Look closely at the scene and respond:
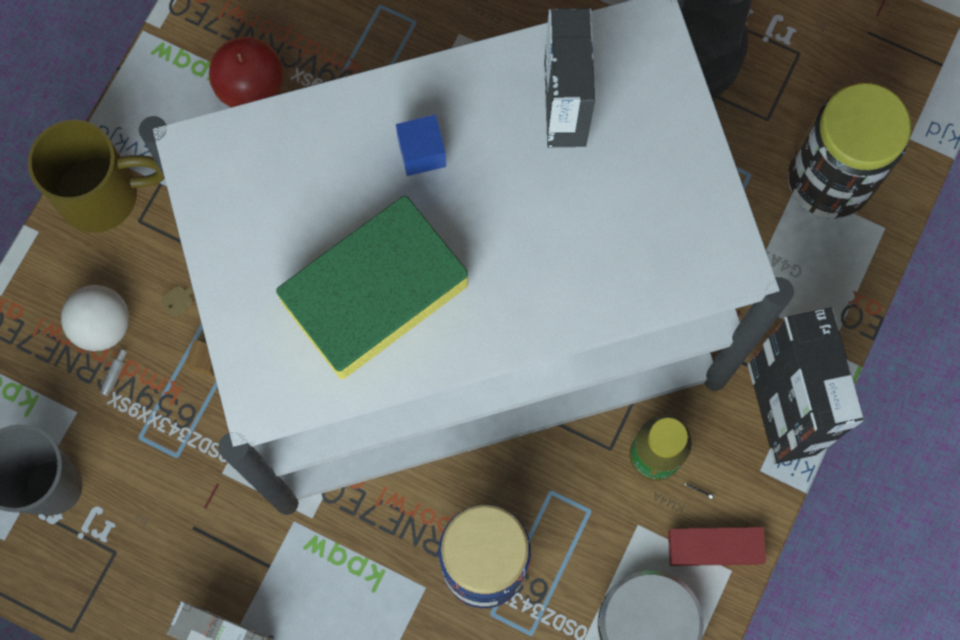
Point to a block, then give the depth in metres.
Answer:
(716, 546), 1.259 metres

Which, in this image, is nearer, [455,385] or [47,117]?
[455,385]

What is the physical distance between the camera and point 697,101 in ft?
3.499

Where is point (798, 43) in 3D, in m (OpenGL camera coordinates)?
(0.295, 0.256, -1.393)

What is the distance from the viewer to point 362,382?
1016 millimetres

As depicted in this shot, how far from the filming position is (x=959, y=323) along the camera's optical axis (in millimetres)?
2153

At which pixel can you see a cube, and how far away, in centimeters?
(421, 145), 102.8 centimeters

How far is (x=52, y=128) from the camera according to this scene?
127.8 cm

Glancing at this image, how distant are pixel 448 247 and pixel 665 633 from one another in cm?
41.2

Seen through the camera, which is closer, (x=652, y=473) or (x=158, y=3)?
(x=652, y=473)

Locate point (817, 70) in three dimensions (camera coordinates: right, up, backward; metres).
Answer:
(0.311, 0.230, -1.386)

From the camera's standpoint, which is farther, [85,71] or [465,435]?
[85,71]

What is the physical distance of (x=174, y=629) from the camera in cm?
118.0

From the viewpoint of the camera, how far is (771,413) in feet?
4.150

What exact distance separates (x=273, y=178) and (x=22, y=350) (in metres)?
0.392

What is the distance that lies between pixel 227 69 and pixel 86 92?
99.4cm

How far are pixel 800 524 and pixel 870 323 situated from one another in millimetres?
811

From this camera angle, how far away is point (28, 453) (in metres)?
1.256

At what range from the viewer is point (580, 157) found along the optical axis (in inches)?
41.57
